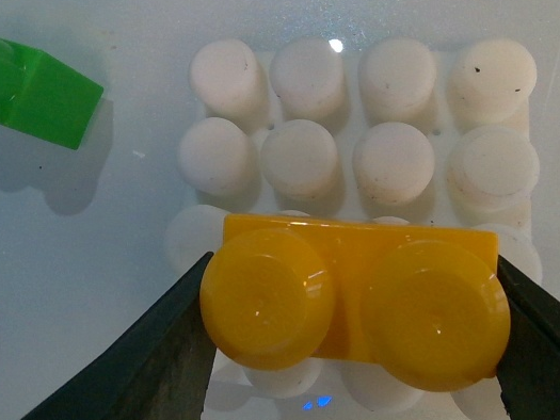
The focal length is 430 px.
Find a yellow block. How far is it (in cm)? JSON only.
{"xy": [406, 299], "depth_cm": 7.5}
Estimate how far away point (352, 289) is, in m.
0.088
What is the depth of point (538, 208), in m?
0.155
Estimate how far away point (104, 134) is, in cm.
19.0
